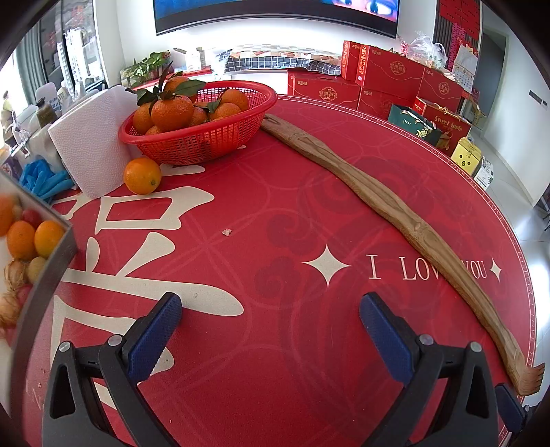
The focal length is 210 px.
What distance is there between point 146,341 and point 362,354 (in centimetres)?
10.7

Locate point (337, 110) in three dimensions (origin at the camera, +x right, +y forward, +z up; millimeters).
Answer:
(107, 282, 197)

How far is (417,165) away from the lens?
20.1 cm

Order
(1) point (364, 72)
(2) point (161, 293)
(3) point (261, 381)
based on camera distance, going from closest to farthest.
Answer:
(3) point (261, 381), (2) point (161, 293), (1) point (364, 72)

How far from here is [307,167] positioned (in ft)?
0.605

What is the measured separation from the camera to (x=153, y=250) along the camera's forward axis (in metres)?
0.133

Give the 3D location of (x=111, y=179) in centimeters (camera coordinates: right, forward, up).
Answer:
(-16.2, 16.6, 5.6)

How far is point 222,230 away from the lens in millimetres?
143

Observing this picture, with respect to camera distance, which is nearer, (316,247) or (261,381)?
(261,381)

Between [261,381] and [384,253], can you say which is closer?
[261,381]

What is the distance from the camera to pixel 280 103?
0.291 metres

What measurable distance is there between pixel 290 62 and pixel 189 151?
1.377m

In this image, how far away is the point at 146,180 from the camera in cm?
15.0

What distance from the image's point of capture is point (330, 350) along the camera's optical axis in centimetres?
9.7

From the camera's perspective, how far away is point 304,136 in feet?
0.671

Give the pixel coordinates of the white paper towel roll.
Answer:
(91,141)

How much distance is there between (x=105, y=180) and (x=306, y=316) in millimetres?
219

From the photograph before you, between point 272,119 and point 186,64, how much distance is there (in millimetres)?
1624
